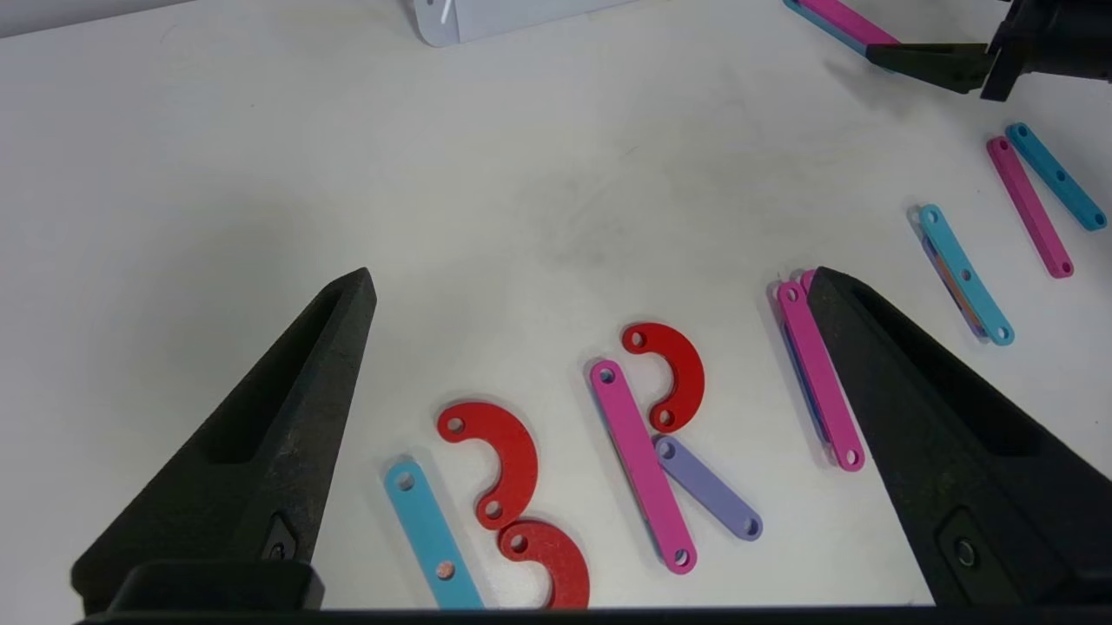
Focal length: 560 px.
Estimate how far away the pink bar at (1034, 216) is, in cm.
45.2
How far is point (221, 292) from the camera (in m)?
0.300
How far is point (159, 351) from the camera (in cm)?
28.7
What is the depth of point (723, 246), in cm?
38.2
